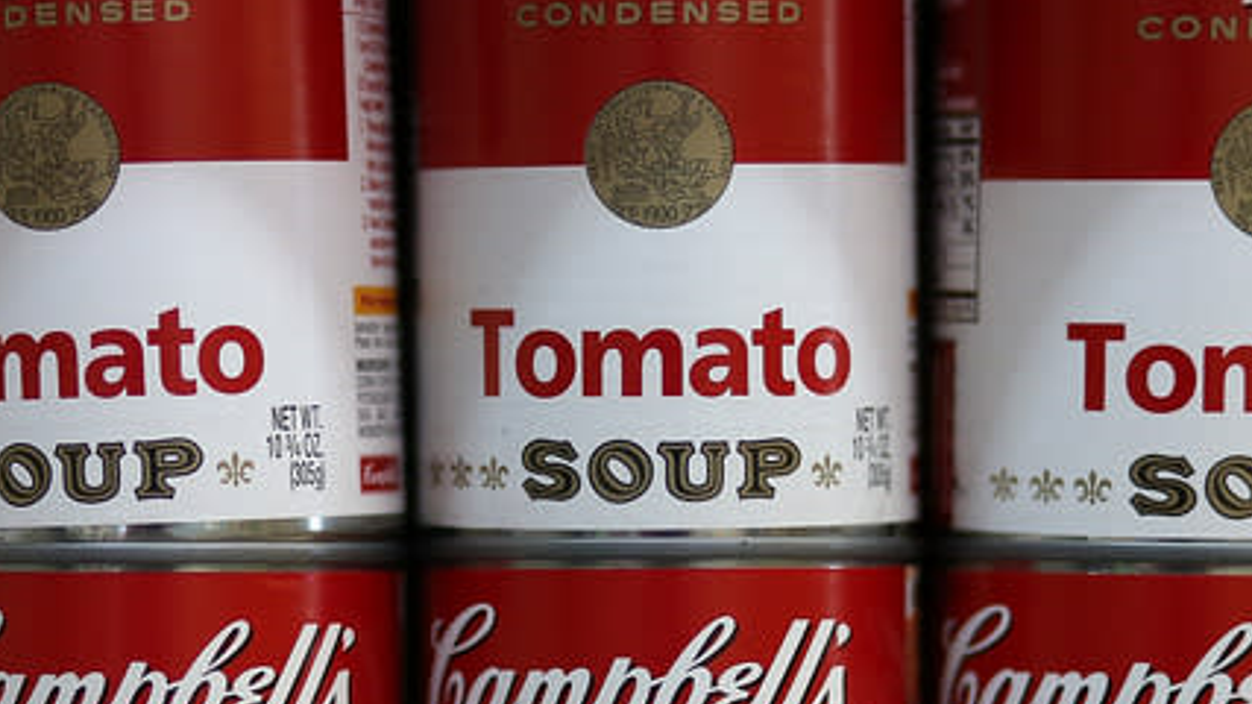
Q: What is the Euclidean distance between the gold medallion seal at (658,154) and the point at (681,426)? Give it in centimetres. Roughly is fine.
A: Approx. 4 cm
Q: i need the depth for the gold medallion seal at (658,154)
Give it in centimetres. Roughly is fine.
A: Approx. 46 cm
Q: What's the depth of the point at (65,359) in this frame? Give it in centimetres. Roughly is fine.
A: Approx. 46 cm
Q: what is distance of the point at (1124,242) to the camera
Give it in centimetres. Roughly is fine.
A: Approx. 47 cm
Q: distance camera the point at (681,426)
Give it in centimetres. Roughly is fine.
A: Approx. 46 cm
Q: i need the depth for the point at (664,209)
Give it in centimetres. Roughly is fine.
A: Approx. 46 cm
